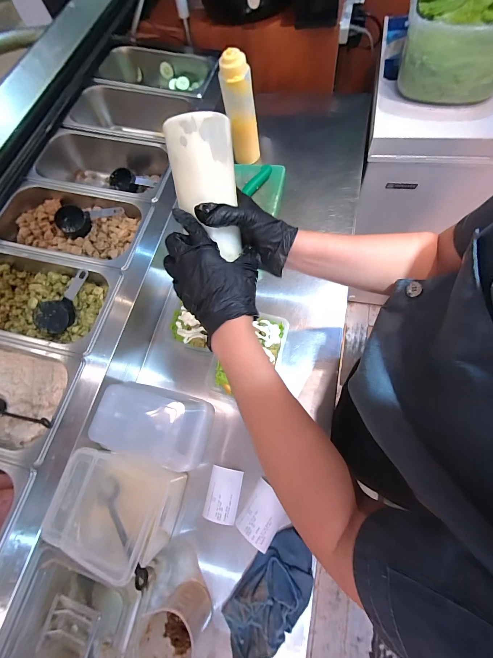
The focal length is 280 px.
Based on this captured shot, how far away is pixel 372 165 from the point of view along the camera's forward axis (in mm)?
710

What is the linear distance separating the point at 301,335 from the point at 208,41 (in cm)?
96.8

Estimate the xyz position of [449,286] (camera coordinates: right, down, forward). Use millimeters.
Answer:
(208, -44, 284)

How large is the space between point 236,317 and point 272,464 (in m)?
0.139

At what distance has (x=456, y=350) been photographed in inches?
7.84

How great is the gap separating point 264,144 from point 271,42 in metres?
0.351

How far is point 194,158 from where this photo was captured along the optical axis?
29.7cm

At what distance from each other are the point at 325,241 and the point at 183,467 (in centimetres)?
39.2

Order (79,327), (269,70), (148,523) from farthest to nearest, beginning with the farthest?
(269,70)
(79,327)
(148,523)

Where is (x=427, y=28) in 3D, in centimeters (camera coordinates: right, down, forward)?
(36.1, -60.0, 55.3)

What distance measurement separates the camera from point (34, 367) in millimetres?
505

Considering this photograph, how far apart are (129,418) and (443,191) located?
2.981 feet

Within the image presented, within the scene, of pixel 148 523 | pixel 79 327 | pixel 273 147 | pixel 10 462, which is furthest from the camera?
pixel 273 147

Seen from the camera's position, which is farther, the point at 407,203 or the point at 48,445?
the point at 407,203

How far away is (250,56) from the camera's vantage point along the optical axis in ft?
2.778

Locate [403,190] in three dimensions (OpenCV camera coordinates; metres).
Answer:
(0.427, -0.375, 0.752)

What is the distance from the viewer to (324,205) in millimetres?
658

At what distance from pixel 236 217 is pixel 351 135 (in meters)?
0.640

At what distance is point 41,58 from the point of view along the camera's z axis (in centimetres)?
34.2

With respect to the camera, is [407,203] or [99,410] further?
[407,203]

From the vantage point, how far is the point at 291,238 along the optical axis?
0.329 m

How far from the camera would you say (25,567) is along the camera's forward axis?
375mm

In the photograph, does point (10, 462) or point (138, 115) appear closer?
point (10, 462)
